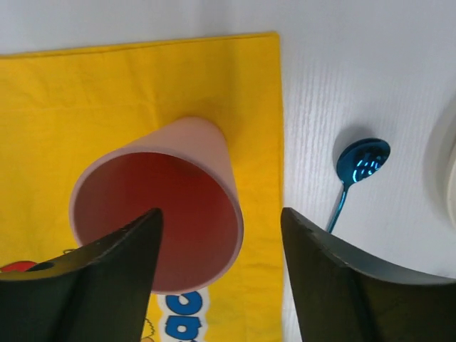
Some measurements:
Q1. Which way should the yellow cloth located at 73,105 slide to reach the nearer side edge of the photo, right or left?
A1. left

Q2. If the camera were rotated 180 degrees about its viewing axis, would the pink cup appear to the left of the gripper?
A2. no

Q3. Is the yellow cloth located at 73,105 most distant from the left or right edge of the photo?
A3. right

Q4. Gripper shoves the pink cup sideways, camera view: which way does it go, right or left?
A4. left

